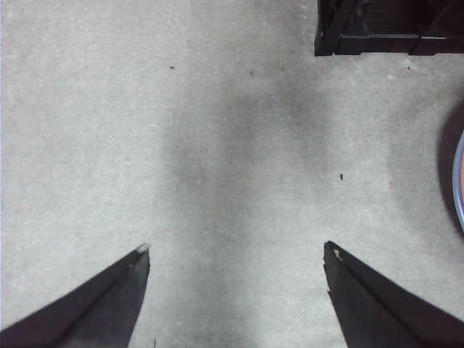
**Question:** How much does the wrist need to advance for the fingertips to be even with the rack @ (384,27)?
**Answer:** 9.2 inches

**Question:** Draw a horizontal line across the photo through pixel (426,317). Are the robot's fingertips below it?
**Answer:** no

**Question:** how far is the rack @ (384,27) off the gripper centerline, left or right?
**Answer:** right by 5.4 inches

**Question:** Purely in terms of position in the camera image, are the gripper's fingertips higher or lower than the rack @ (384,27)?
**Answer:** lower

